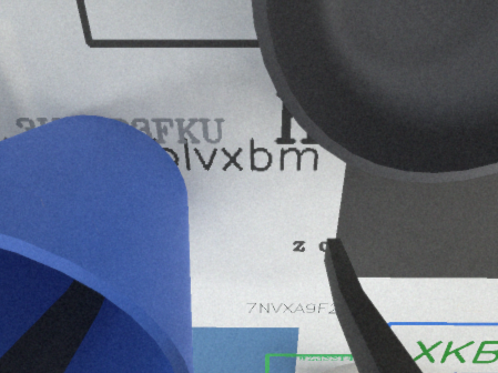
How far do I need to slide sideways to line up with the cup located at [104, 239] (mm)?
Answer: 17 millimeters to the left
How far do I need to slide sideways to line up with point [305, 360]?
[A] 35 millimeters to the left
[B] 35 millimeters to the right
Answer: B
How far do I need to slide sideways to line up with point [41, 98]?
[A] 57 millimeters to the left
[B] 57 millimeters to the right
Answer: A
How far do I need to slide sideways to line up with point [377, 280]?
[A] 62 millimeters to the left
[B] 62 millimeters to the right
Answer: B
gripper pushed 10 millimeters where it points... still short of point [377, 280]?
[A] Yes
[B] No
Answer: A
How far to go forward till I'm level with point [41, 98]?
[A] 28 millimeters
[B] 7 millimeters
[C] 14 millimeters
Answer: A
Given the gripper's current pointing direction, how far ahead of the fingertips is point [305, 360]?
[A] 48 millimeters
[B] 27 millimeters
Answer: B
